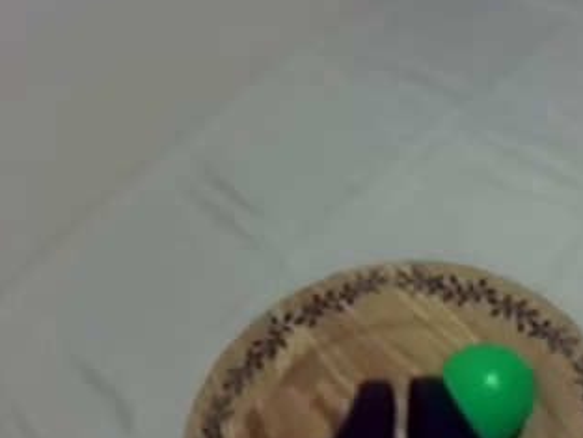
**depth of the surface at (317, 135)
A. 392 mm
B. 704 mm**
B.

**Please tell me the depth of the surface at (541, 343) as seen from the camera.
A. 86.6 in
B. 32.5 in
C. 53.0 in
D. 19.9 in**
D.

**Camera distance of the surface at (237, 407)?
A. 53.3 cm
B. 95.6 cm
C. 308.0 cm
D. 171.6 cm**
A.

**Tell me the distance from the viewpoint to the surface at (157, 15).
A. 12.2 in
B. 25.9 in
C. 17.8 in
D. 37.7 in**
B.

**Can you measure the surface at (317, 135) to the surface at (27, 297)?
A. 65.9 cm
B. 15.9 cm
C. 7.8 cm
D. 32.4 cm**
D.

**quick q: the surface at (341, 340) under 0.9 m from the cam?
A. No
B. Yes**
B.

